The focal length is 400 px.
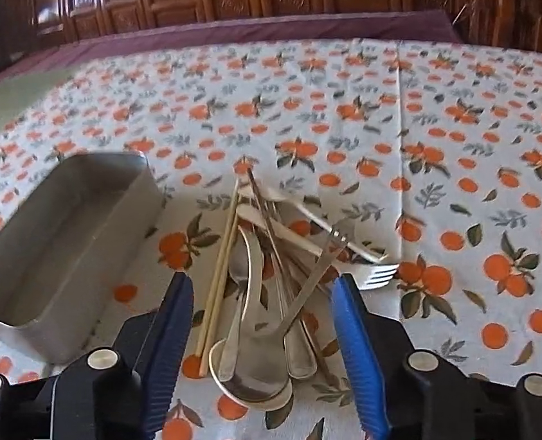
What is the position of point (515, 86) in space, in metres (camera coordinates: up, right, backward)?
(0.191, 0.368, -0.484)

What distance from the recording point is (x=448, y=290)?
0.274m

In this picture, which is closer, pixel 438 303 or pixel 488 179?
pixel 438 303

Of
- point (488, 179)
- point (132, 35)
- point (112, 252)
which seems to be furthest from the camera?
point (132, 35)

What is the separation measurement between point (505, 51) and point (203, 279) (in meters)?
0.653

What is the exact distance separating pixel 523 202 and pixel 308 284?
8.75 inches

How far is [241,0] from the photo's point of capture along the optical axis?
1.255m

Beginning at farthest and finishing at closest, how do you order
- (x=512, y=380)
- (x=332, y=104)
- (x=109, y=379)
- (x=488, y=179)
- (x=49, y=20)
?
(x=49, y=20)
(x=332, y=104)
(x=488, y=179)
(x=512, y=380)
(x=109, y=379)

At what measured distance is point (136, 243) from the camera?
1.130ft

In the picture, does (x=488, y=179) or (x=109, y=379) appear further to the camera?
(x=488, y=179)

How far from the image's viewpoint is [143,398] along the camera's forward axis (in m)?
0.071

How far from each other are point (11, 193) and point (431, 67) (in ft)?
2.121

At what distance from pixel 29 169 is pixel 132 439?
1.798 ft

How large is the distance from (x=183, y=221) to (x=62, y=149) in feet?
0.950

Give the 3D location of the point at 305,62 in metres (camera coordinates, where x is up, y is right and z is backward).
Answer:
(0.258, 0.057, -0.614)

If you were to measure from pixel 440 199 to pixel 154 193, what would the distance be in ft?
0.887

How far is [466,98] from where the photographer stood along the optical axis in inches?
18.52

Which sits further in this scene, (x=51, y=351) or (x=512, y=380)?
(x=51, y=351)

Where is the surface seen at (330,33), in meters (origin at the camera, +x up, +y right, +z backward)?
(0.525, 0.171, -1.026)

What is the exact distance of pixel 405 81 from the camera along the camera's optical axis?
522 millimetres

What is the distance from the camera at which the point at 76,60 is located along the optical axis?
4.150 feet

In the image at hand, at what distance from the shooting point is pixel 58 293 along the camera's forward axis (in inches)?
9.78

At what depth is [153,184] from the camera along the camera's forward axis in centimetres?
36.5
